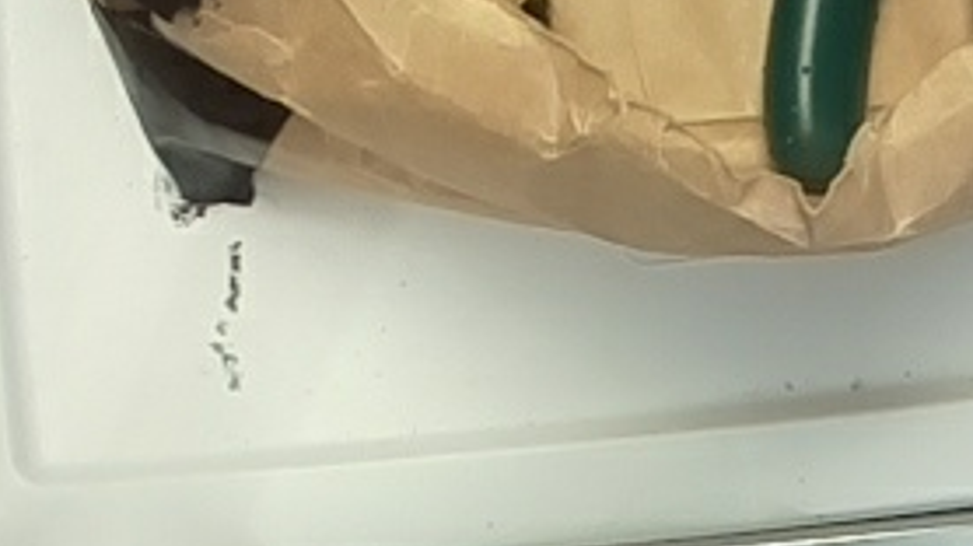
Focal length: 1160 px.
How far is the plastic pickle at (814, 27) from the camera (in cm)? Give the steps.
Real span ≈ 2.4 cm
Edges: (773, 21), (873, 36)
Apparent span = √((873 − 773)² + (36 − 21)²) = 101 px
Distance = focal length × real span ÷ apparent span = 1160 × 2.4 ÷ 101 = 27.6 cm
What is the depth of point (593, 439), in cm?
28.0
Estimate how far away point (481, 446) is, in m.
0.281
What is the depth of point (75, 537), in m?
0.283
